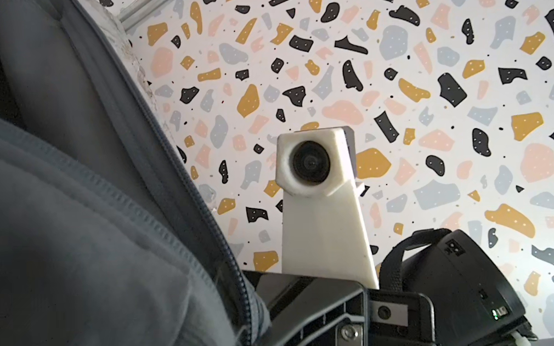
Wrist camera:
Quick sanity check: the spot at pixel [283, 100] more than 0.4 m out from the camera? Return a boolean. True
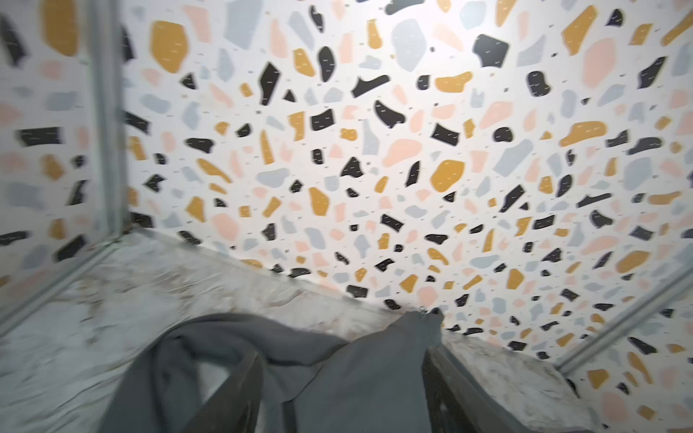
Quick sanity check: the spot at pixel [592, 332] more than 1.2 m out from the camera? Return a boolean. False
